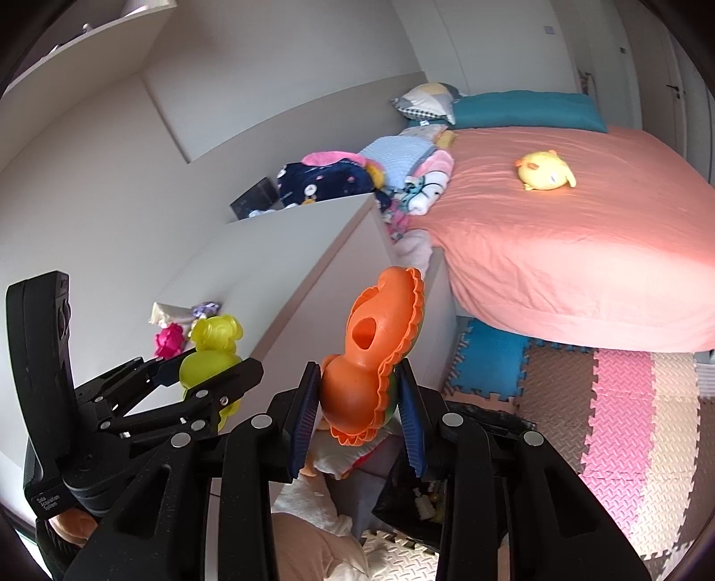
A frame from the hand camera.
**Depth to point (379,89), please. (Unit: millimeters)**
1325 mm

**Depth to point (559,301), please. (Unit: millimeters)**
678 mm

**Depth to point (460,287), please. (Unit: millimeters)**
853 mm

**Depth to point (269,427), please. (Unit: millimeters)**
73 mm

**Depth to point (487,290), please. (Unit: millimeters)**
805 mm

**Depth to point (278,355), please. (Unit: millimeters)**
305 mm

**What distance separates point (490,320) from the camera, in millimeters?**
879 mm

